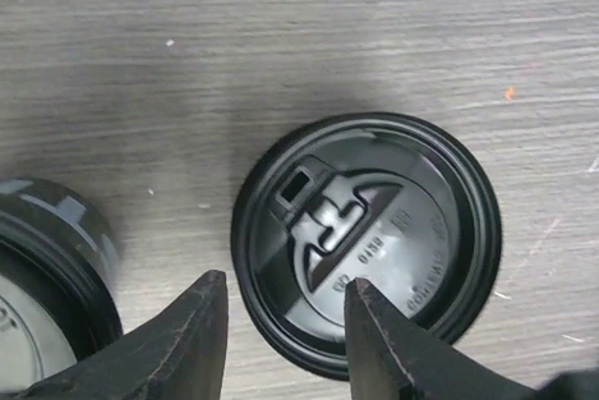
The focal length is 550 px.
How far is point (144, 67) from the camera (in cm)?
20.8
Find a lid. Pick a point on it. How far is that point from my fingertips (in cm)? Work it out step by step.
Where the fingertips would meet: at (284, 290), depth ≈ 14.9 cm
Lid: at (368, 203), depth ≈ 19.2 cm
Forward = object depth - fingertip depth = 19.2 - 14.9 = 4.3 cm
Right of the fingertips ≈ 2.8 cm
Down from the fingertips ≈ -2.5 cm
Distance = sqrt(forward^2 + right^2 + down^2) = sqrt(4.3^2 + 2.8^2 + (-2.5)^2) = 5.7 cm
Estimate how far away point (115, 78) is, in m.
0.21
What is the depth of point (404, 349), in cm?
9.3
